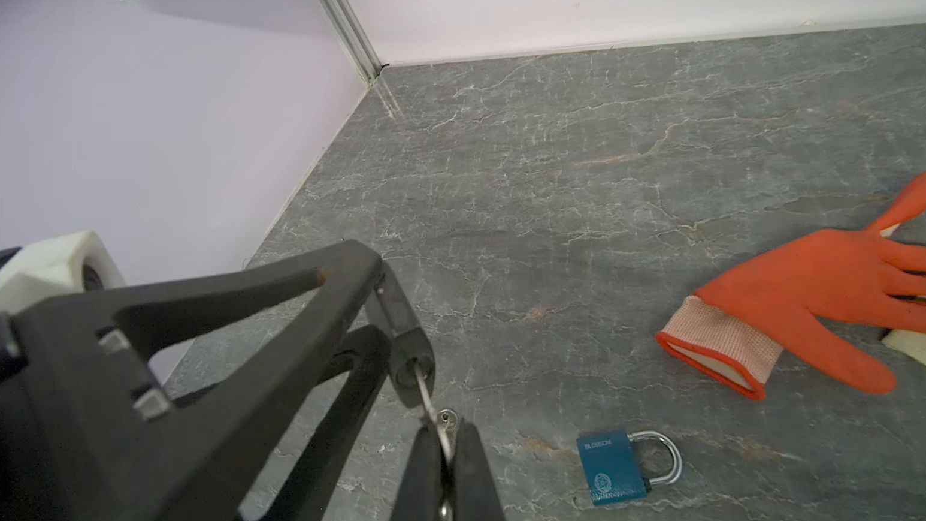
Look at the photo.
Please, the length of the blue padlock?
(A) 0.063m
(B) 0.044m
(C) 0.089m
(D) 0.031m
A
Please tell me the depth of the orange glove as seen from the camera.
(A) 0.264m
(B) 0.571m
A
